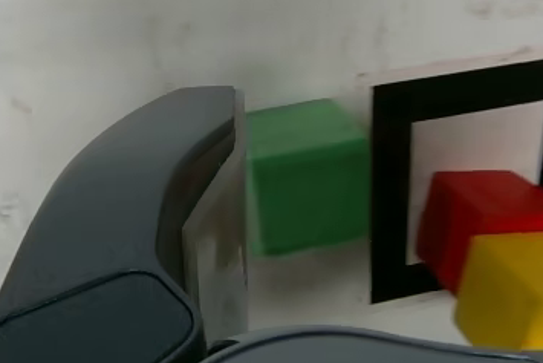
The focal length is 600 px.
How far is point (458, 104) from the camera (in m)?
0.242
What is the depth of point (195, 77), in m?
0.217
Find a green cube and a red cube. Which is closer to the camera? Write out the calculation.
Green cube: pixel (305, 175), depth: about 19.6 cm
Red cube: pixel (490, 216), depth: about 22.2 cm
Depths: 19.6 < 22.2
Answer: green cube
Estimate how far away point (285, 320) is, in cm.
27.2
